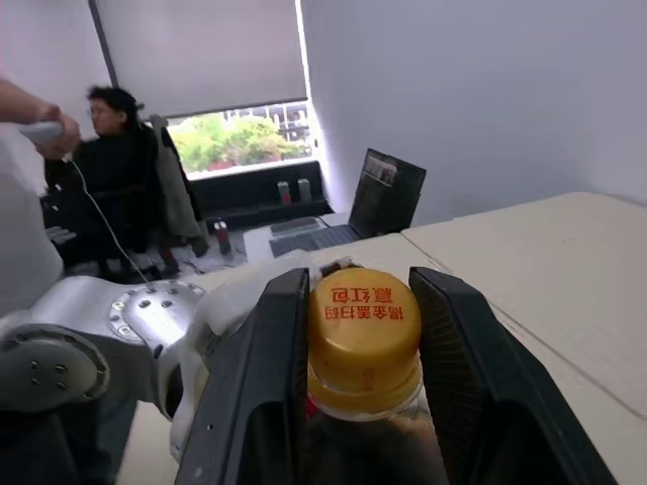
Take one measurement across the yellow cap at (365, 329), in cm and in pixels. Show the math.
Physical span ~ 3.4 cm
Edges: (365, 268), (365, 420)
Apparent span = 420 - 268 = 152 px
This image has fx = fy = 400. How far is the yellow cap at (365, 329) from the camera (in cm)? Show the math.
Distance = focal length * physical span / apparent span = 400 * 3.4 / 152 = 8.9 cm
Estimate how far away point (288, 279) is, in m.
0.091
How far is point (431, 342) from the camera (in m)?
0.083
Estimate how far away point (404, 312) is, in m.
0.085
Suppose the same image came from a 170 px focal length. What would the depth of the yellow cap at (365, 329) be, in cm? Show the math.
Distance = focal length * physical span / apparent span = 170 * 3.4 / 152 = 3.8 cm
